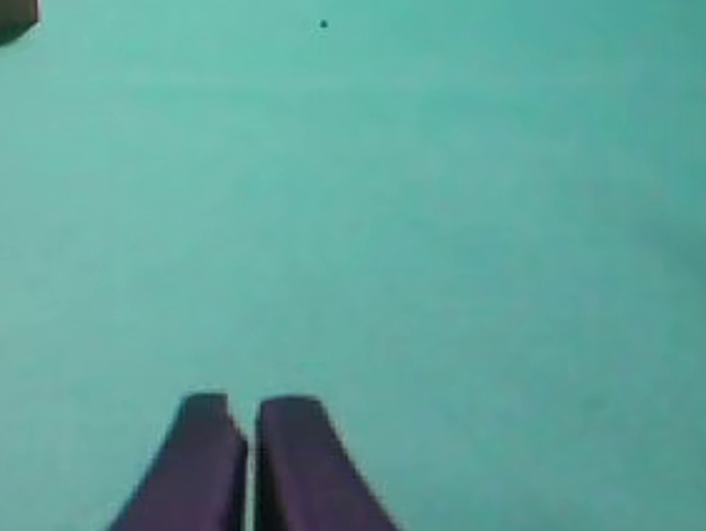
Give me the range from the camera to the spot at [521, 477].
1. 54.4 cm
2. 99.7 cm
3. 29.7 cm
3
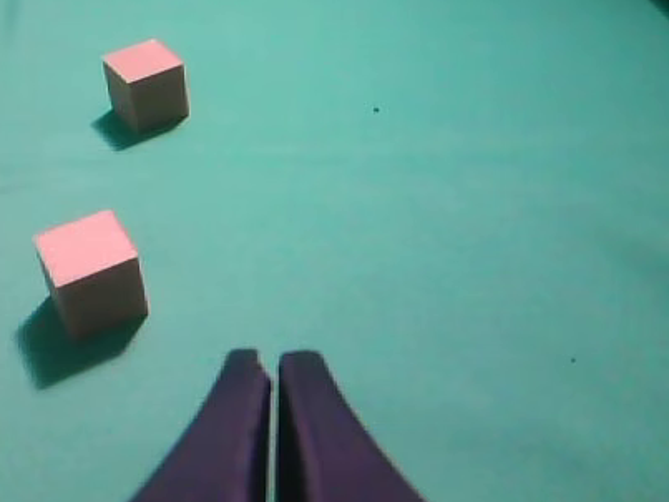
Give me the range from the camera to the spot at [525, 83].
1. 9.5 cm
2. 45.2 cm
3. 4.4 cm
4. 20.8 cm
2
